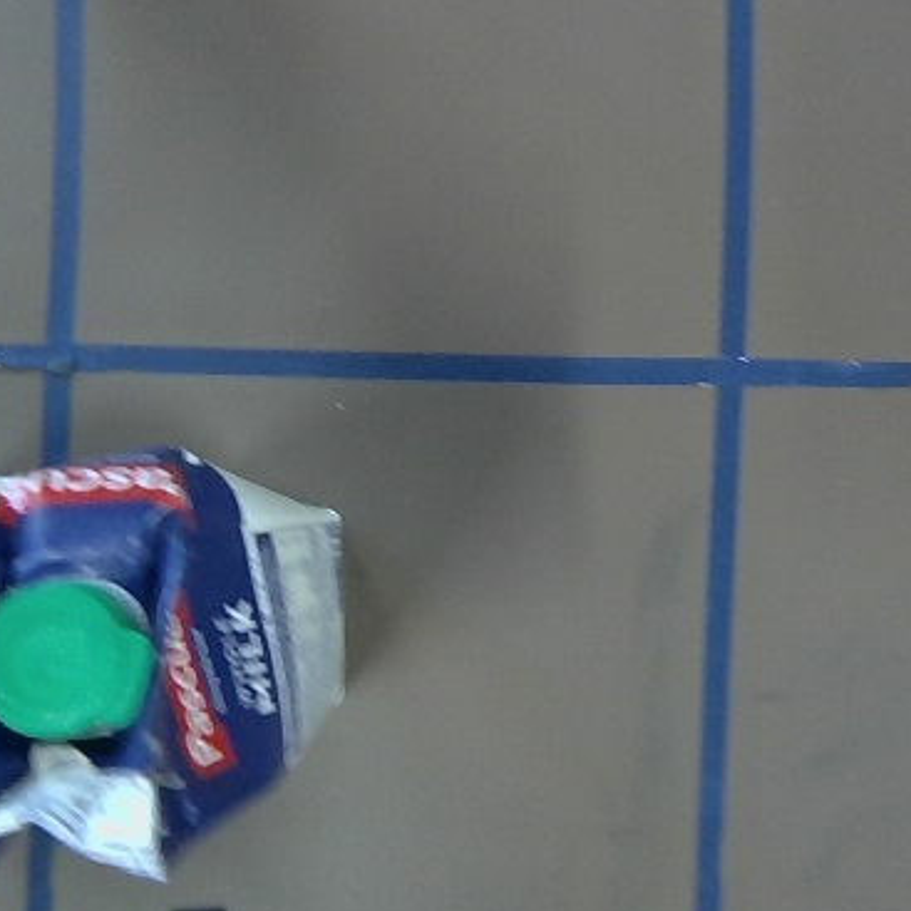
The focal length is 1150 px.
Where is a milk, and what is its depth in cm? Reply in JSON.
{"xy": [137, 671], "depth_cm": 22.3}
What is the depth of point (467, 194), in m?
0.417
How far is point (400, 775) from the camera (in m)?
0.421
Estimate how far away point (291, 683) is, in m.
0.313
